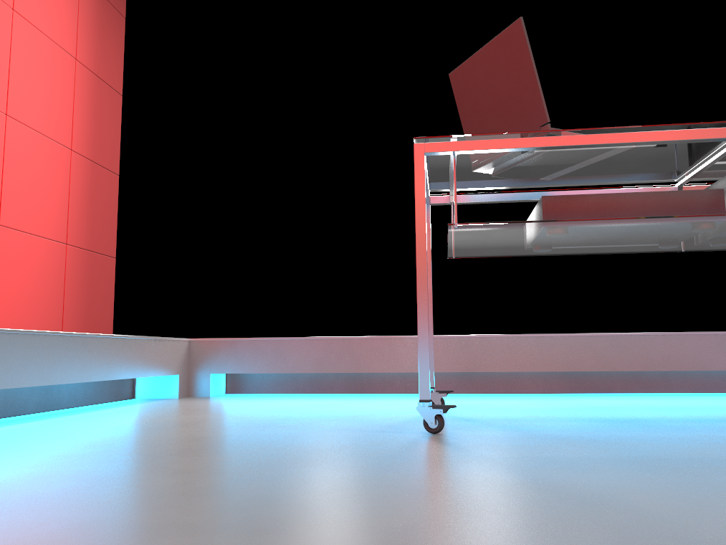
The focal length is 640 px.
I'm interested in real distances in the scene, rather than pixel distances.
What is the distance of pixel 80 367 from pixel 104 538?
146 cm

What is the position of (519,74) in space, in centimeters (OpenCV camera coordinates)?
(39, -49, 156)

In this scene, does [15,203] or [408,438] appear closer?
[408,438]

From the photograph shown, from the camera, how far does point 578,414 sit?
5.98ft

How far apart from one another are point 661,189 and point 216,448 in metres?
1.50

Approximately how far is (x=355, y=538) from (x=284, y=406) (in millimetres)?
1635

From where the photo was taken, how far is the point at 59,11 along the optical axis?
10.7 ft

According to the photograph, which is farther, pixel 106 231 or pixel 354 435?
pixel 106 231

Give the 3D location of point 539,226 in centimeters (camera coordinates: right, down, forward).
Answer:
(42, -11, 150)

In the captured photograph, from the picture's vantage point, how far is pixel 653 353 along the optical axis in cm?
254

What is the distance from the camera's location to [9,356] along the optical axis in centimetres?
164

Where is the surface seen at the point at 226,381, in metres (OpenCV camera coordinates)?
(-0.63, 0.50, 2.96)

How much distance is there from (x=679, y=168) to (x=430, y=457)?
3.90 ft

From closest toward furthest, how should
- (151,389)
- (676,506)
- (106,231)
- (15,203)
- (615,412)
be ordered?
(676,506)
(615,412)
(151,389)
(15,203)
(106,231)

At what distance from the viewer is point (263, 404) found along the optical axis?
230 centimetres

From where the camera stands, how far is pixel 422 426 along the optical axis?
158 centimetres

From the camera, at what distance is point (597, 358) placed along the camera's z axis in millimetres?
2565

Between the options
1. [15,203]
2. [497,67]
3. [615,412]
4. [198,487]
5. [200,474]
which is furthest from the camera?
[15,203]

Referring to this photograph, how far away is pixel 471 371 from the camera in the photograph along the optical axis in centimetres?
262

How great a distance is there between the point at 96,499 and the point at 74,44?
10.5 feet

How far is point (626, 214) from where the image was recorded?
1.58 metres

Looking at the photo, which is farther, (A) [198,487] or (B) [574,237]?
(B) [574,237]

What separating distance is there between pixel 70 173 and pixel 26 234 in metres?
0.49
